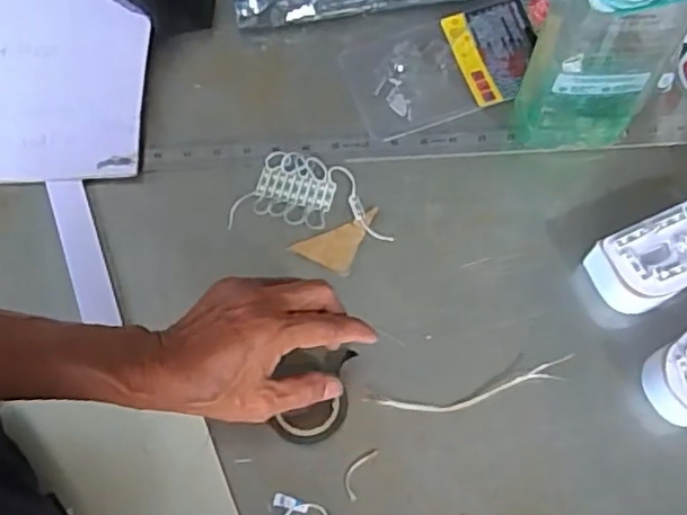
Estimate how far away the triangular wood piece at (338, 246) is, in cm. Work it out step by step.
Edge pixels: (289, 250), (377, 211)
Physical span ≈ 8.0 cm
Apparent span = √((377 - 289)² + (250 - 211)²) = 96 px
Focal length ≈ 710 px
Depth = focal length × physical span / apparent span = 710 × 8.0 / 96 = 59.2 cm
